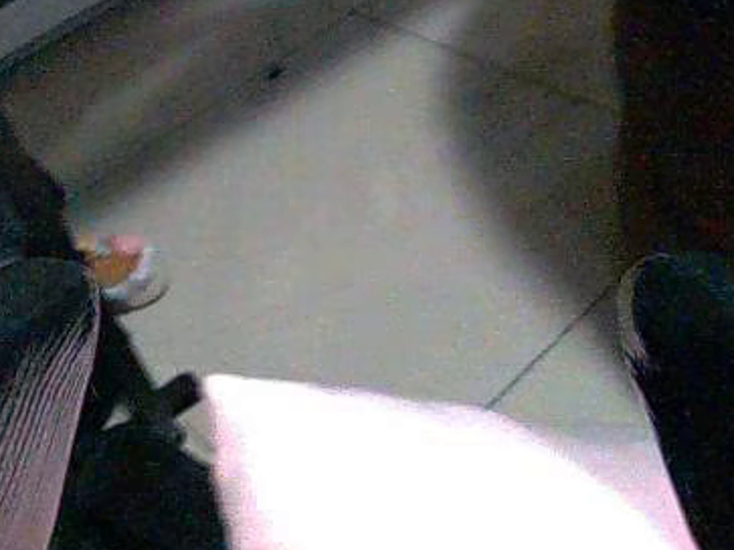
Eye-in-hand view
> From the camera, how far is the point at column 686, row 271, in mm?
90 millimetres.
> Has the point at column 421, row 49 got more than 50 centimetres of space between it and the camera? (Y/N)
Y.
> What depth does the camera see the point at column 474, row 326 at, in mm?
772 millimetres.
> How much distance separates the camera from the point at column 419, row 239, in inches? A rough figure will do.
33 inches.
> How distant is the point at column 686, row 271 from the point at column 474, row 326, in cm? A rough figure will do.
69 centimetres.
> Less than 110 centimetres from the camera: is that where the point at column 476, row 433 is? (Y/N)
Y.
